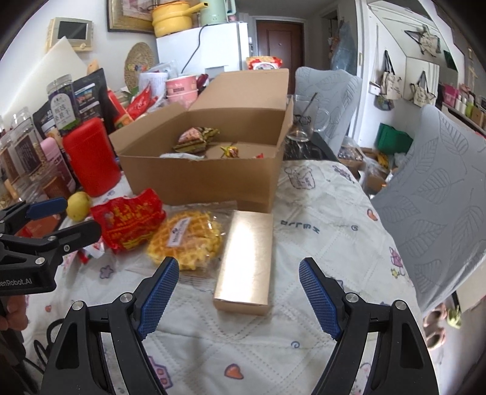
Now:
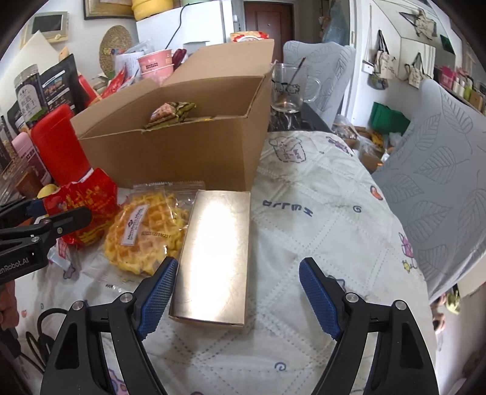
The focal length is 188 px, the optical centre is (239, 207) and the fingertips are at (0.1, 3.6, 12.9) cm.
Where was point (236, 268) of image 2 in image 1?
[262, 268]
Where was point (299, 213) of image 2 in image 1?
[309, 230]
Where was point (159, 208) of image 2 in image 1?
[199, 221]
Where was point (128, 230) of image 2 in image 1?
[173, 236]
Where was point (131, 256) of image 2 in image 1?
[176, 255]
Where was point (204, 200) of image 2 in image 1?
[238, 218]
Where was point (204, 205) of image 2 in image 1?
[238, 222]
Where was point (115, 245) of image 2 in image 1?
[160, 247]
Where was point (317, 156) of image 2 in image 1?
[324, 183]
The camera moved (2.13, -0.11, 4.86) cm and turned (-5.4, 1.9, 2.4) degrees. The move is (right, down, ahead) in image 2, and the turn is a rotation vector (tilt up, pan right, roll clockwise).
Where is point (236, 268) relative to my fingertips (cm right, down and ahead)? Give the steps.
In image 1: (262, 268)
Lens distortion: too large to triangulate
Estimated depth ≈ 10.7 cm
Right of the camera = (x − centre x) × depth / focal length = (236 − 239) × 10.7 / 188 = -0.2 cm
Down from the camera = (y − centre y) × depth / focal length = (268 − 207) × 10.7 / 188 = 3.5 cm
Offset = (right, down, depth) − fingertips = (-0.2, 3.5, 10.7) − (0.1, 3.6, 12.9) = (-0.3, -0.1, -2.2) cm
Between the fingers? yes
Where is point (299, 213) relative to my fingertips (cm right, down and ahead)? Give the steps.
In image 1: (309, 230)
Lens distortion: small
With the camera's turn undone = (309, 230) rotated by (5.4, -1.9, -2.4) degrees = (302, 209)
Parallax in y = 209 − 213 = -4 px, too small to triangulate
Estimated depth ≈ 17.0 cm
Right of the camera ≈ 5.6 cm
Down from the camera ≈ 0.6 cm
Offset = (right, down, depth) − fingertips = (5.6, 0.6, 17.0) − (0.1, 3.6, 12.9) = (5.5, -3.0, 4.1) cm
Between the fingers? no
